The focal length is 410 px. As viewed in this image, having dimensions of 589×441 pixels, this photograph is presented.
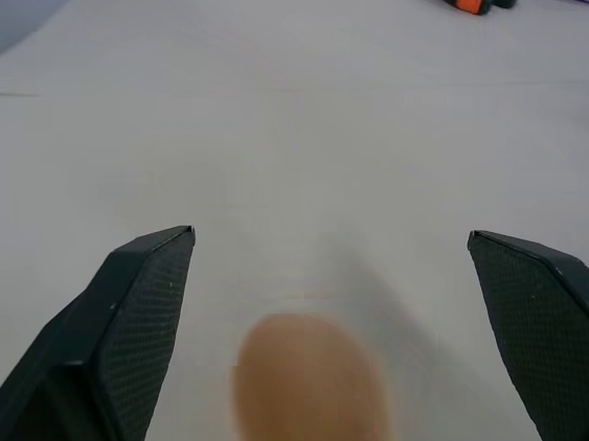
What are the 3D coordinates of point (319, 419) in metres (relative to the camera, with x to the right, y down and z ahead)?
(0.006, 0.051, 0.104)

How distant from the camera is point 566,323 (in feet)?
0.215

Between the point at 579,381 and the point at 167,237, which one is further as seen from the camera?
the point at 167,237

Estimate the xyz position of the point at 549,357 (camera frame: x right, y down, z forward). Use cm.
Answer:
(4.4, 2.4, 6.9)

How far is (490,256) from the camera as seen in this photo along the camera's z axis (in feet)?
0.299

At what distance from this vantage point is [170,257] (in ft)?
0.276

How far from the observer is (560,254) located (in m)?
0.074

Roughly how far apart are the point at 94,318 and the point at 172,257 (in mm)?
26

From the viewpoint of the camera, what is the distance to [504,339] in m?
0.082

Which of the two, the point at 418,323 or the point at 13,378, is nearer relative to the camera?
the point at 13,378

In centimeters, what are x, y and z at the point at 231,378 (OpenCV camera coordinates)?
(-1.6, 4.1, 10.6)

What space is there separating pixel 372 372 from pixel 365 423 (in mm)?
15

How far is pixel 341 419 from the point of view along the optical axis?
0.104m

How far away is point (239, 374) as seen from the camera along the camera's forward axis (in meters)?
0.108

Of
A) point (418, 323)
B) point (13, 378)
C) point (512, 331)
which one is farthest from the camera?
point (418, 323)

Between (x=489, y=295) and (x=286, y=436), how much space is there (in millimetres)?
59

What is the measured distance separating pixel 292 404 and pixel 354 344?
0.090ft

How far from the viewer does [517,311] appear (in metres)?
0.079

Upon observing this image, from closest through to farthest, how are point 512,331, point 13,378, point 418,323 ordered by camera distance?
1. point 13,378
2. point 512,331
3. point 418,323

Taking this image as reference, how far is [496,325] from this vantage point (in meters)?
0.086

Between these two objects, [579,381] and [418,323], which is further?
[418,323]
